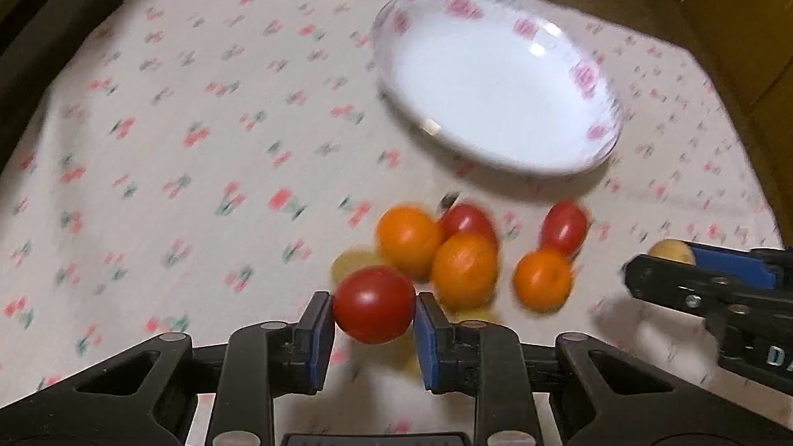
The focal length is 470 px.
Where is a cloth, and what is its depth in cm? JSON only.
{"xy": [216, 143], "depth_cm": 25.8}
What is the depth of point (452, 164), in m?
0.286
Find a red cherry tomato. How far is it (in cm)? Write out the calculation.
Position in the image: (376, 298)
Endpoints: (373, 266), (373, 344)
Apparent span = 344 - 266 = 78 px
Real span ≈ 2.6 cm
Distance from the camera = focal length × real span / apparent span = 470 × 2.6 / 78 = 15.7 cm
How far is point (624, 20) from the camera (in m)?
1.053
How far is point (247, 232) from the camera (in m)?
0.232
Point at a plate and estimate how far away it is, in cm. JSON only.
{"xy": [483, 73], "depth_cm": 33.6}
